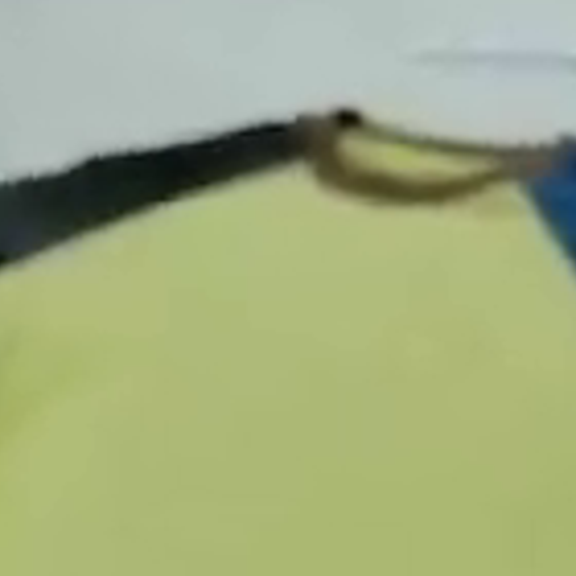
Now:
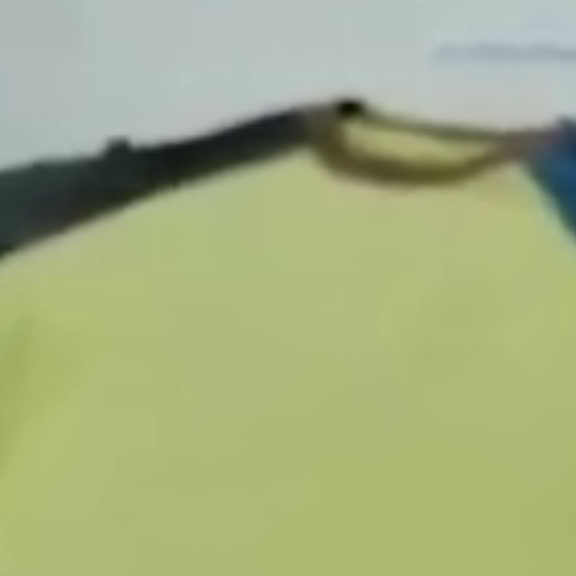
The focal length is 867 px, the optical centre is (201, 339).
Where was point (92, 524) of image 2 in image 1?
[65, 564]
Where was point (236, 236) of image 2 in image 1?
[216, 257]
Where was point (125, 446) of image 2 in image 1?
[99, 481]
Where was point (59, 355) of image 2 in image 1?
[35, 383]
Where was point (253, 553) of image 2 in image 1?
out of view
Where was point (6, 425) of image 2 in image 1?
out of view
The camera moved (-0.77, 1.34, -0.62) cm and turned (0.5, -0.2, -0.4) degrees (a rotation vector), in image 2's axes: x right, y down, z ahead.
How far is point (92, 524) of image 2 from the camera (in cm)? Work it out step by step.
Same point in image 1: (65, 564)
Lens distortion: too large to triangulate
Depth by eye ≈ 25.9 cm
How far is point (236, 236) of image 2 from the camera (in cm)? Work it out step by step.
Same point in image 1: (216, 257)
Lens distortion: small
With the camera's turn undone = (216, 257) rotated by (-0.5, 0.2, 0.4) degrees = (220, 265)
Parallax in y = 265 - 236 = 29 px
Pixels from centre = 265 - 339 = -74 px
Depth = (focal length × move down - pixels from centre × move ahead) / parallax = (867 × 1.34 - (-74) × (-0.62)) / 29 = (1161.78 - 45.88) / 29 = 1115.9 / 29 = 38.5 cm
